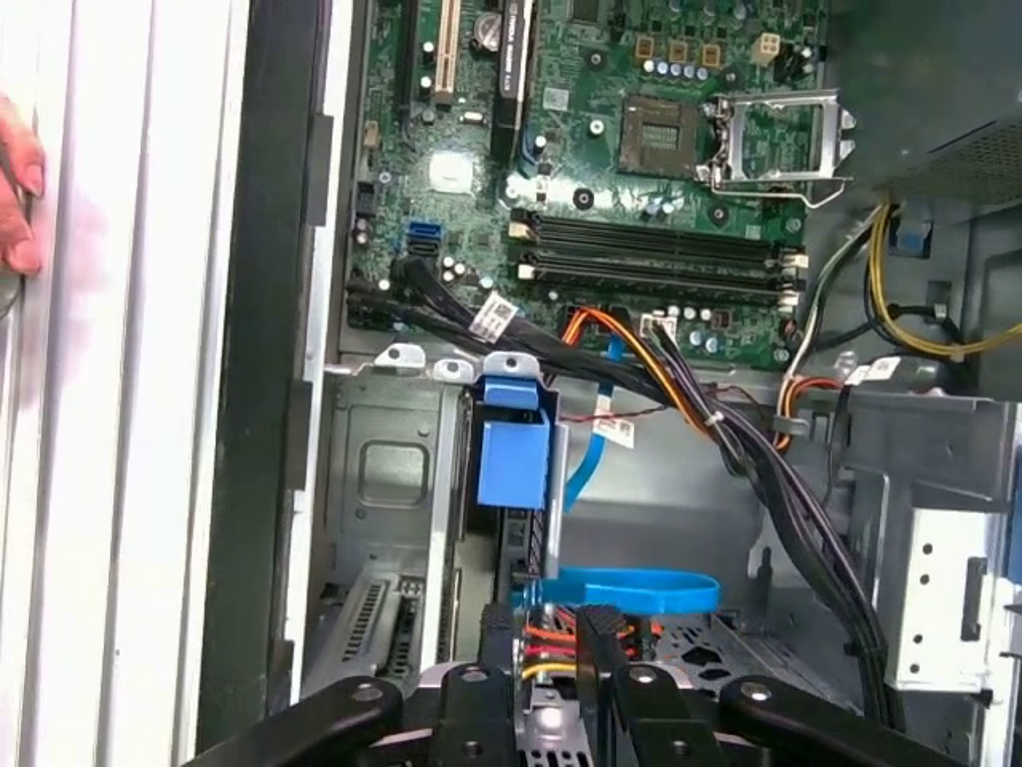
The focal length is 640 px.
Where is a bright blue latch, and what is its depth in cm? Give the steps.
Pixel: (516, 448)
Edges: (511, 508), (519, 378)
Size in the image = sqrt((519 - 511)^2 + (508 - 378)^2) = 130 px
Actual size ≈ 4.1 cm
Distance from the camera = focal length * actual size / size in the image = 640 * 4.1 / 130 = 20.2 cm
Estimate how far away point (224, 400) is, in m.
0.18
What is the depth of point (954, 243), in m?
0.37
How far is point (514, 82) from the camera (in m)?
0.27
